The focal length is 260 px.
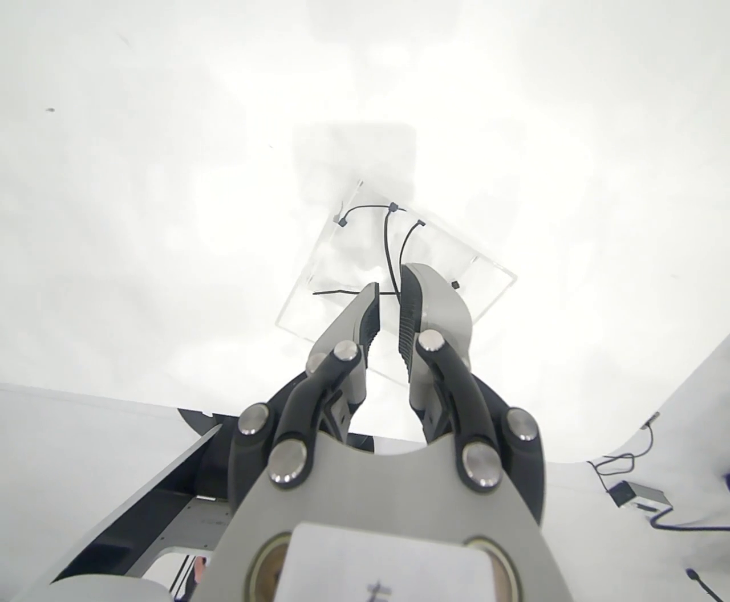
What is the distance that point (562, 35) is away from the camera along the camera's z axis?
4.63 inches

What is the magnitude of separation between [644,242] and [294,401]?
21.7 centimetres

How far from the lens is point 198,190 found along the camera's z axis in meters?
0.154

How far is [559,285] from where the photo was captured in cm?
17.7

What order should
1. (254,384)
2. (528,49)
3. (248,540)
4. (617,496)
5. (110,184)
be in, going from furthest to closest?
(617,496) → (254,384) → (110,184) → (528,49) → (248,540)

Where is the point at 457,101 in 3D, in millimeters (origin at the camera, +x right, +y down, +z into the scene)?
(36, -93, 130)

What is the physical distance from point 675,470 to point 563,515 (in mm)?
650

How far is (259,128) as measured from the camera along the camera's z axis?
0.138 m

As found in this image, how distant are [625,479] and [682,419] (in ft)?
1.612

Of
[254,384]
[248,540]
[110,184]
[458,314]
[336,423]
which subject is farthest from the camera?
[254,384]

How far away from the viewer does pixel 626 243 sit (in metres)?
0.162

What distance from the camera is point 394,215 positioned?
158 mm

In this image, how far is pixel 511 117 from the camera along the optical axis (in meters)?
0.133

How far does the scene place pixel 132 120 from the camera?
13.8cm

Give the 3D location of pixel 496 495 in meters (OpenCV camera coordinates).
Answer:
(0.023, 0.045, 0.054)

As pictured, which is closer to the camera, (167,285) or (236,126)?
(236,126)

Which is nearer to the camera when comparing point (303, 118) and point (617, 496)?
point (303, 118)

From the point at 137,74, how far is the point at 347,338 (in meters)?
0.172

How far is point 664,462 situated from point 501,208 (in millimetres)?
1976

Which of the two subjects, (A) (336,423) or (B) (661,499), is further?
(B) (661,499)

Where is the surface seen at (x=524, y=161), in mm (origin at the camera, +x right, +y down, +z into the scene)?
(77, -68, 142)

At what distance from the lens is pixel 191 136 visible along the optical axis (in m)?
0.141

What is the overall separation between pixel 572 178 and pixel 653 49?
60 mm
